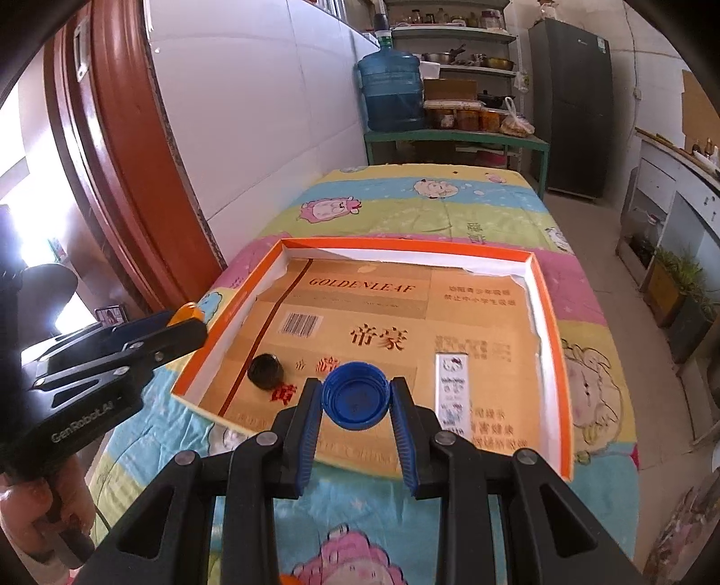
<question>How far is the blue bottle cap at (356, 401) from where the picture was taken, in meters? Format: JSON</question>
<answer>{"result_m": 0.119}</answer>
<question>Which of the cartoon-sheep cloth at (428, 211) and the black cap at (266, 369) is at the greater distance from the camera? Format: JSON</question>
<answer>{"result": "cartoon-sheep cloth"}</answer>
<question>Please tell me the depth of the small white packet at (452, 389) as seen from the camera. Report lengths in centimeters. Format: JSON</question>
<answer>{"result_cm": 18.2}</answer>
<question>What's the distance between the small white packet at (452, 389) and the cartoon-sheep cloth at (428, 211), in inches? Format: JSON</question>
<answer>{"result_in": 12.3}</answer>
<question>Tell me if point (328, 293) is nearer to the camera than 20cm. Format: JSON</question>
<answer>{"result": false}</answer>
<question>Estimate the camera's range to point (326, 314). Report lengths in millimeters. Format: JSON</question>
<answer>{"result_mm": 265}</answer>
